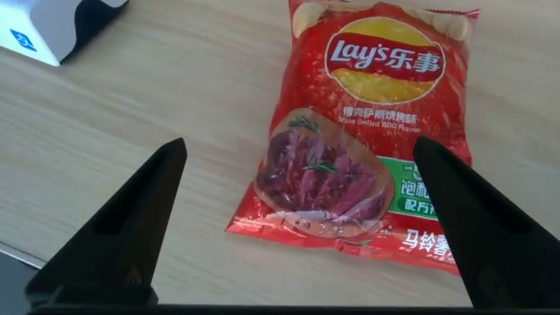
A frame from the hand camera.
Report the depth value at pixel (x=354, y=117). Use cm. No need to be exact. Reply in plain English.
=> The distance between the lens and pixel (x=354, y=117) is 19 cm.
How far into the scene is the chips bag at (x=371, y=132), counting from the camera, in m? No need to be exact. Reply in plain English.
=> From the viewpoint of this photo, the chips bag at (x=371, y=132) is 0.19 m away.
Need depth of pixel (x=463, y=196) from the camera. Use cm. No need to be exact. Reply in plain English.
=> In camera coordinates, pixel (x=463, y=196) has a depth of 9 cm.
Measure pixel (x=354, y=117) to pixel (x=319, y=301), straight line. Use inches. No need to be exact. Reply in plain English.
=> The 3D distance between pixel (x=354, y=117) and pixel (x=319, y=301) comes to 5 in.
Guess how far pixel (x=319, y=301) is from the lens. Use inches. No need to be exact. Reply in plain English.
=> Along the camera's viewing axis, pixel (x=319, y=301) is 7 in out.
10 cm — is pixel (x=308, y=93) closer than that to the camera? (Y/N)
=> N
